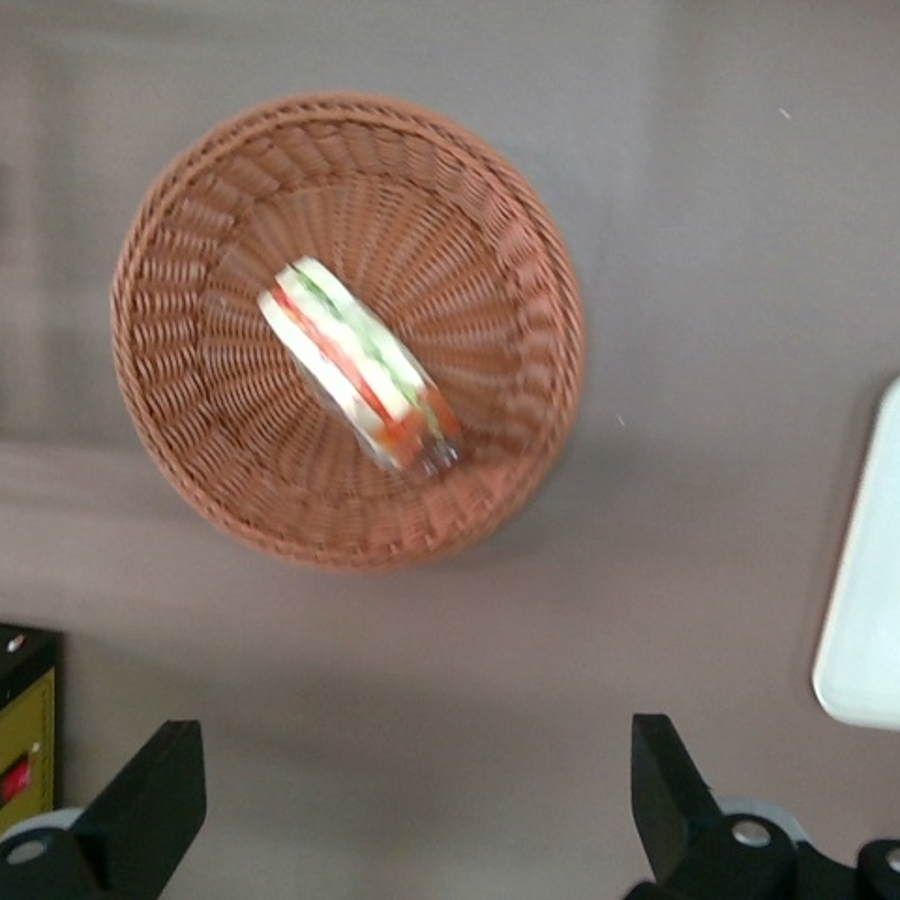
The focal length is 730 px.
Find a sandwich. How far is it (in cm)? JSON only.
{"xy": [357, 368], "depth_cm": 40.9}
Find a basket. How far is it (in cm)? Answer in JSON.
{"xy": [182, 282], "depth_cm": 47.6}
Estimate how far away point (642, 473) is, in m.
0.52
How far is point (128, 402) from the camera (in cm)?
46.3
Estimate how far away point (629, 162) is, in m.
0.47
